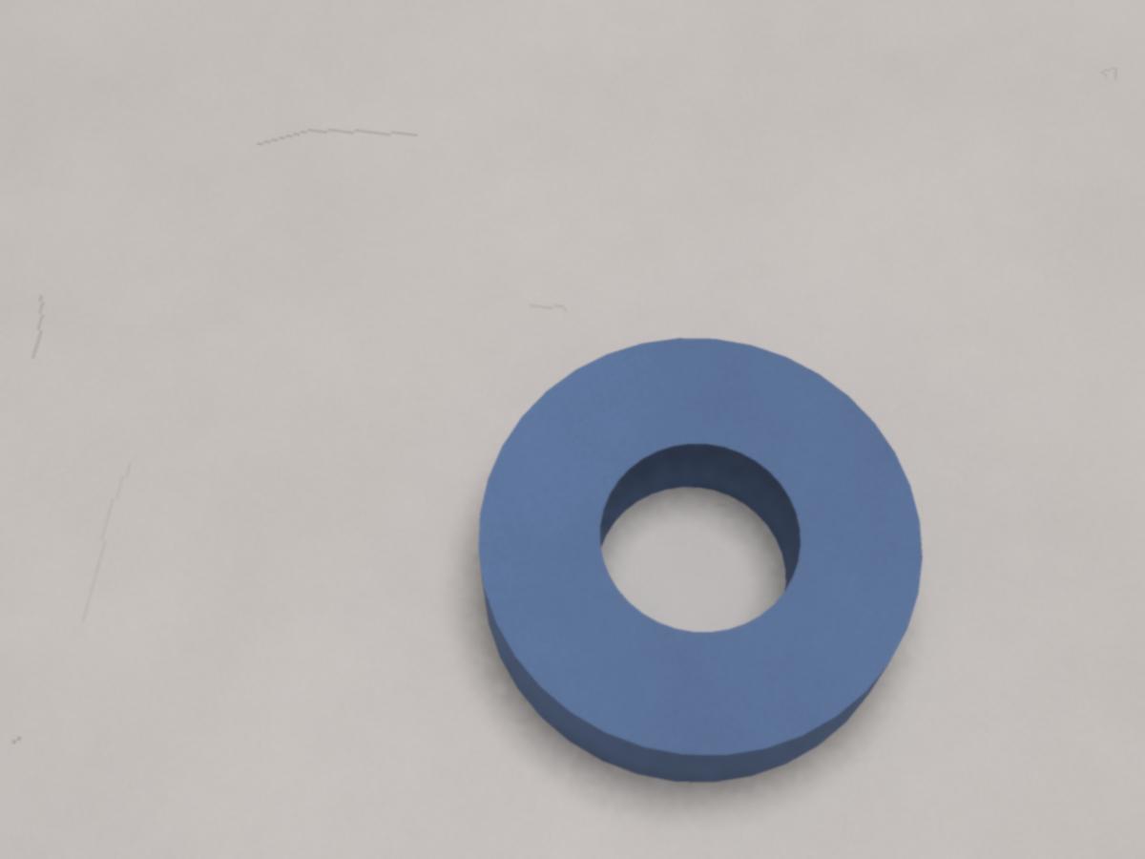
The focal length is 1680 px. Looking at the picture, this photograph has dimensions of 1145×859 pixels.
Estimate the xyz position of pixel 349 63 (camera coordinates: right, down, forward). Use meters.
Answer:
(-0.043, -0.071, 0.328)

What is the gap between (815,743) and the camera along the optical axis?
27.0 centimetres

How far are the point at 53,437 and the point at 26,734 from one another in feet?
0.17

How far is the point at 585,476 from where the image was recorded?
0.27 metres

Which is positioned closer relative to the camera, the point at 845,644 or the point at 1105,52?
the point at 845,644

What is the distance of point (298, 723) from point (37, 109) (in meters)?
0.13

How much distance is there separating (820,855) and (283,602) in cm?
9.7

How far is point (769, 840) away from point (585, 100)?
0.14 meters

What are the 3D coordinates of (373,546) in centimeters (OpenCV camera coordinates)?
(-3.4, 2.0, 28.7)

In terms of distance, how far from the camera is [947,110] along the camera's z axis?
324 millimetres

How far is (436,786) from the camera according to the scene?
27.0 centimetres

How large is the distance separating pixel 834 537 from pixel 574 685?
4.8 centimetres

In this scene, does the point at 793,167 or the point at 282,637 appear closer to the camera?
the point at 282,637

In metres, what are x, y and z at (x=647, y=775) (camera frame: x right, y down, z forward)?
(0.012, 0.056, 0.271)

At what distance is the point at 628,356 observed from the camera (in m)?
0.28

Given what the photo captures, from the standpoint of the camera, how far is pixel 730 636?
0.858 feet

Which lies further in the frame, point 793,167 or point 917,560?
point 793,167

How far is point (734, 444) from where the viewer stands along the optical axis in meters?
0.28

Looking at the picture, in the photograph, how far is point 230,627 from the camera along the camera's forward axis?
28.1cm

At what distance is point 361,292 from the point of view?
0.31 m

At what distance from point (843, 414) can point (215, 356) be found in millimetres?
112
